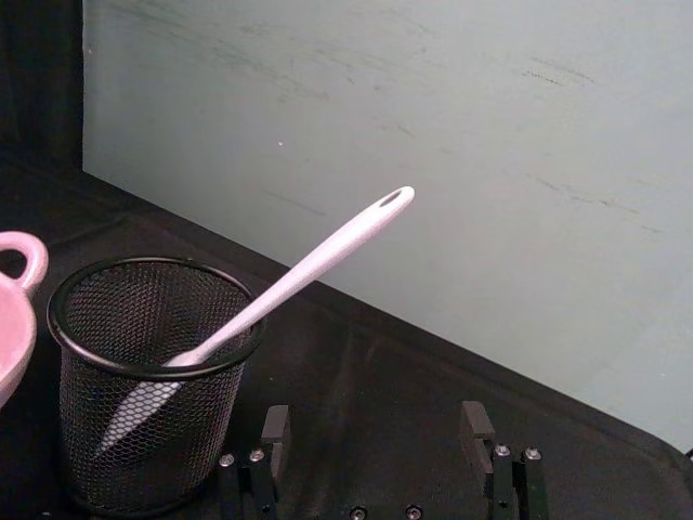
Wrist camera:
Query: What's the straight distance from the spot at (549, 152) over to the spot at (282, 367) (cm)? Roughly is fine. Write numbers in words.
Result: Fifty-one centimetres.
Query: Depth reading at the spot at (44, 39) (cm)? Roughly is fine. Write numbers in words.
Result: Seventy-three centimetres.
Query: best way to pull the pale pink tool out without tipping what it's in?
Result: Grip it by the raised handle end and draw it out slowly along its own slant.
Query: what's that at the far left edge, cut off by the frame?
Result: a pink dish with a loop handle
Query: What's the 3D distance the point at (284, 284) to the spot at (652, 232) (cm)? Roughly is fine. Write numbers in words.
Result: Sixty-three centimetres.
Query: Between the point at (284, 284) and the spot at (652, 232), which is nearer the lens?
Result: The point at (284, 284).
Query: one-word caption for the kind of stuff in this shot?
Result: Kitchenware
